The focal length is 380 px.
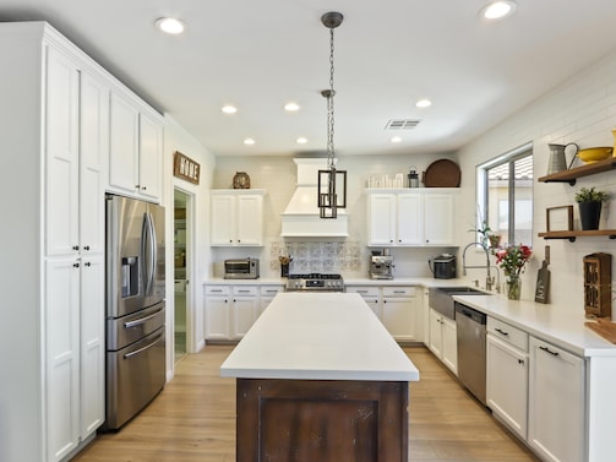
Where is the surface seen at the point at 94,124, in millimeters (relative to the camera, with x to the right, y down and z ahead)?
(-1428, -714, 2476)

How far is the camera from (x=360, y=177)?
18.2ft

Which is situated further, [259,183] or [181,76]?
[259,183]

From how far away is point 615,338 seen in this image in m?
2.06

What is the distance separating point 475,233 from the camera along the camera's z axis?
476 centimetres

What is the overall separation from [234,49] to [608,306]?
297cm

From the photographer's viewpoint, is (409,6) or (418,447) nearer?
(409,6)

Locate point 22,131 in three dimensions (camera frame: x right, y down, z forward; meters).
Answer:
(-1.56, -0.54, 2.01)

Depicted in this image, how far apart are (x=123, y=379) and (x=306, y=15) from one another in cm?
275

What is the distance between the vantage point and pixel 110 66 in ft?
8.72

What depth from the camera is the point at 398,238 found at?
204 inches

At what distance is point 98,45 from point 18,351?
1.88 meters

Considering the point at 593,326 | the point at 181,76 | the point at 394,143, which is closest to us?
the point at 593,326

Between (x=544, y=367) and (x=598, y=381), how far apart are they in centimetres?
37

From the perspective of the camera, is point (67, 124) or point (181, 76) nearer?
point (67, 124)

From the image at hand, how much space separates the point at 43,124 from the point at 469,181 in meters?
4.59

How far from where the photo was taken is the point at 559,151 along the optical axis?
2.88m

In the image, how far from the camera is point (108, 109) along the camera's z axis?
264cm

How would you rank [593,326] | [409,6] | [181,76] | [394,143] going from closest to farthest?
[409,6]
[593,326]
[181,76]
[394,143]

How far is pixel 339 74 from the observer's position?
110 inches

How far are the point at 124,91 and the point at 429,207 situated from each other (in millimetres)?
3941

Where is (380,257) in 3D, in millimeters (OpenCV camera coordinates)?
(986, 369, 5180)

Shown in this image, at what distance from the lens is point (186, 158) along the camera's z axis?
416cm
